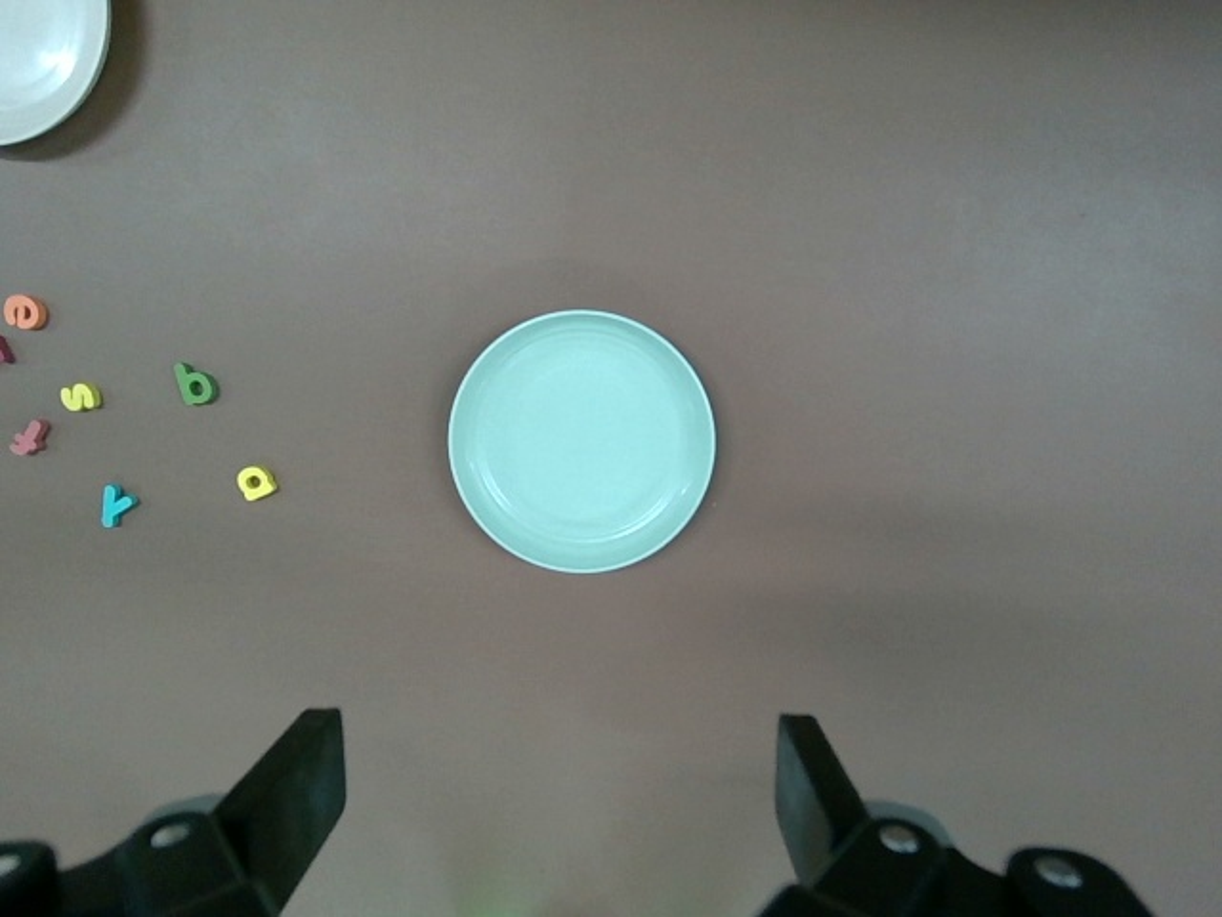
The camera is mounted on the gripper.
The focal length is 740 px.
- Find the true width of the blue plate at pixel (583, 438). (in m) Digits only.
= 0.200
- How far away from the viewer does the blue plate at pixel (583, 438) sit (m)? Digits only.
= 0.572
